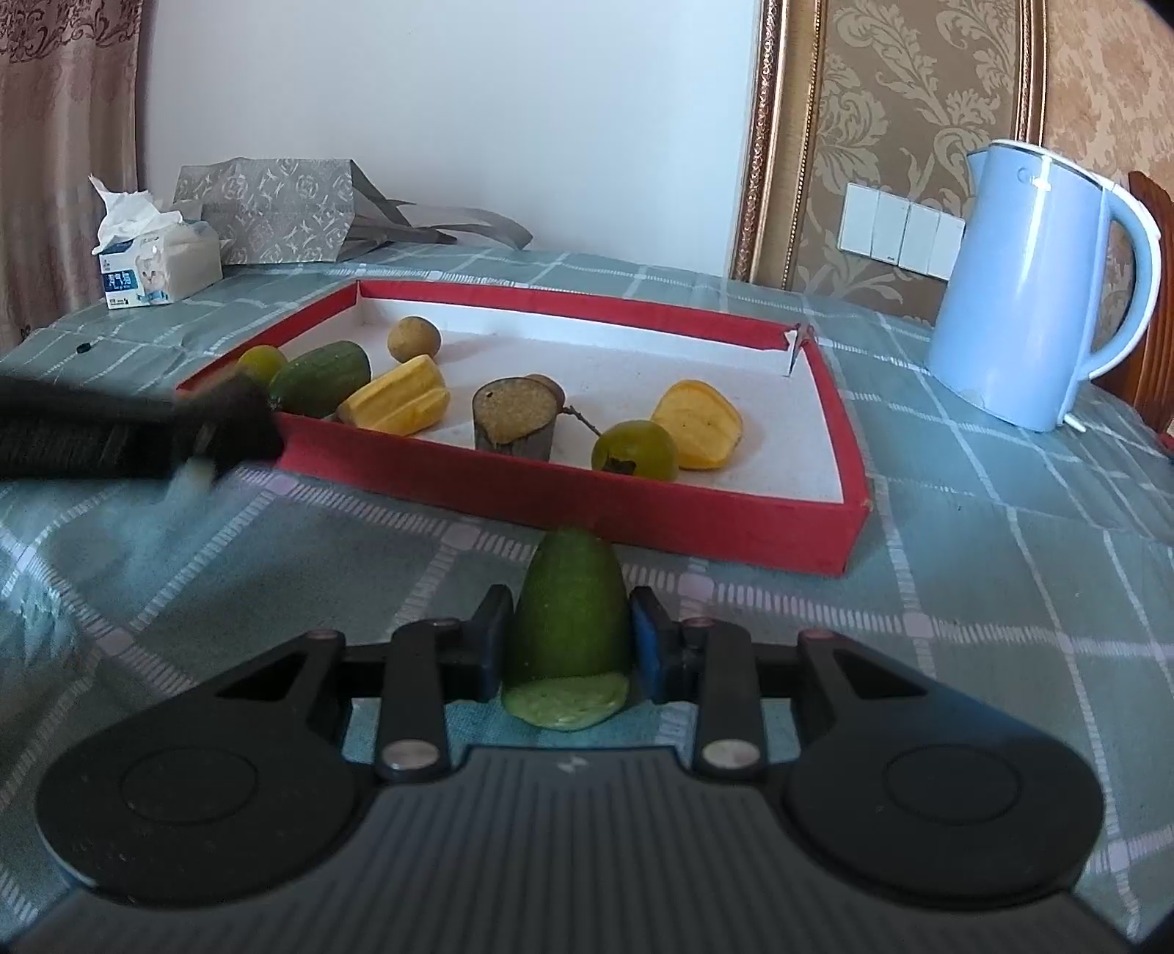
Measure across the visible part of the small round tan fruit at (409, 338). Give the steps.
Real size ≈ 3.2 cm
Opposite edges: (386, 342), (440, 334)
Size in the image = sqrt((440 - 386)^2 + (342 - 334)^2) = 55 px
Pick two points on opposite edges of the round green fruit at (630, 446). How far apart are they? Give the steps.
Real size ≈ 3.2 cm
Opposite edges: (595, 440), (676, 454)
Size in the image = sqrt((676 - 595)^2 + (454 - 440)^2) = 82 px
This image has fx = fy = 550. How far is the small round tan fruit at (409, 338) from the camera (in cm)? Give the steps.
Distance = focal length * real size / size in the image = 550 * 3.2 / 55 = 32.0 cm
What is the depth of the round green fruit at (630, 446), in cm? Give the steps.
Distance = focal length * real size / size in the image = 550 * 3.2 / 82 = 21.5 cm
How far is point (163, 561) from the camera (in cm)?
17.2
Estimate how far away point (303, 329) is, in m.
0.319
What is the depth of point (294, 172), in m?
0.487
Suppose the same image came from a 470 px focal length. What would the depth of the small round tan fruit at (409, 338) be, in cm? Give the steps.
Distance = focal length * real size / size in the image = 470 * 3.2 / 55 = 27.3 cm
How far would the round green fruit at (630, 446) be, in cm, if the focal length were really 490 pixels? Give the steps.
Distance = focal length * real size / size in the image = 490 * 3.2 / 82 = 19.1 cm
